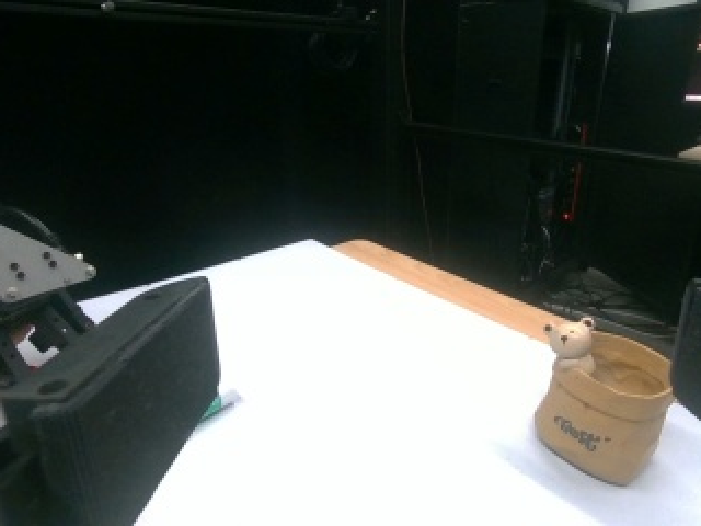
Between the little tan sack-shaped pot @ (607,408) and pixel (388,99), which is further from where the shot was taken?
Answer:
pixel (388,99)
Between pixel (288,296) and pixel (38,42), which is further from where the shot was taken?
Answer:
pixel (38,42)
Between pixel (231,272) and pixel (592,229), which is further from where the shot was taken?
Answer:
pixel (592,229)
Depth estimate for pixel (575,200), please. Round it.
Answer:
193 centimetres
distance camera pixel (645,145)
Round it.
Answer:
169 centimetres
